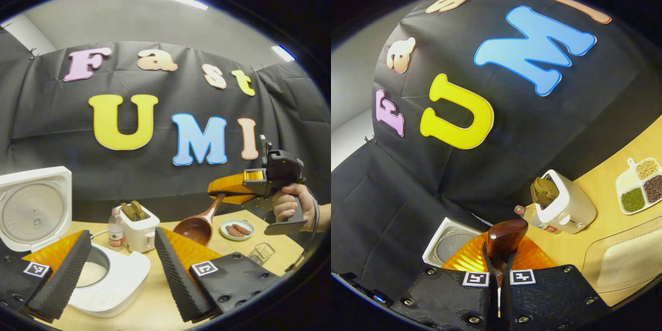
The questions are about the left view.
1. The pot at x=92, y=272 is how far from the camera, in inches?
~12.5 in
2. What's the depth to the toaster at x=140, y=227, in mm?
~516 mm
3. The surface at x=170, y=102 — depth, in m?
~0.760 m
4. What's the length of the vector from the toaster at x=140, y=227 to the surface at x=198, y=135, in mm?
~631 mm
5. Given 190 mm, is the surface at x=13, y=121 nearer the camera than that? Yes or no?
No
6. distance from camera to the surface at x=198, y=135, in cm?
~82.9 cm
